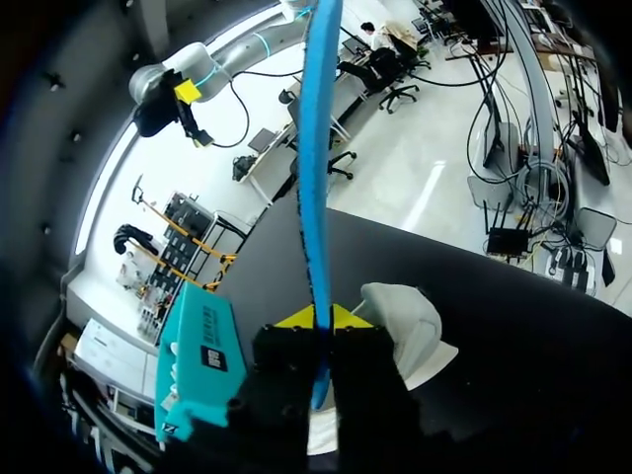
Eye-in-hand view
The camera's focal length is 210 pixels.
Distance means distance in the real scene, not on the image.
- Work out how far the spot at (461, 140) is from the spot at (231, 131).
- 2.87 m
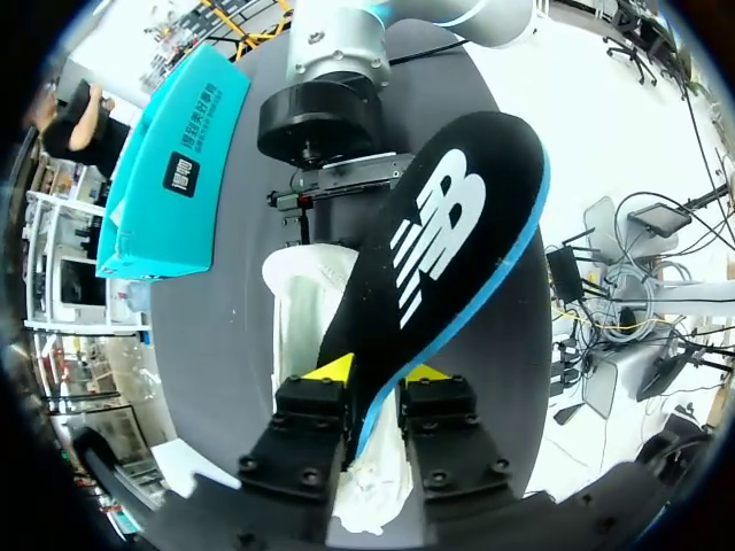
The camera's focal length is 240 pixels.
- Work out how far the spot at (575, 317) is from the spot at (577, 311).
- 0.02 m
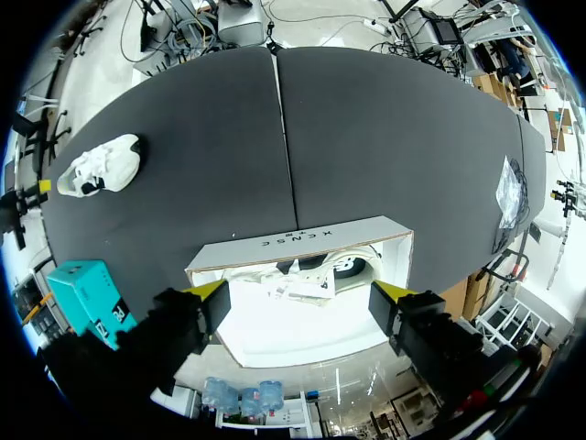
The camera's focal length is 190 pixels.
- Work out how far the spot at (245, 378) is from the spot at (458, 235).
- 2.37 m
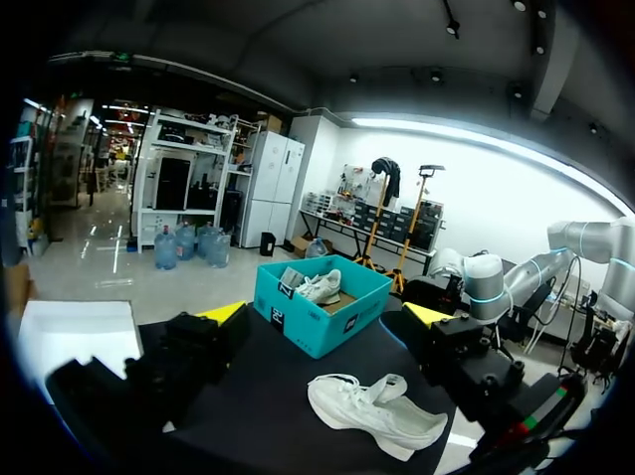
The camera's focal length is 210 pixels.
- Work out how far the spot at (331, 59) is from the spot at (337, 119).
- 1.32 m
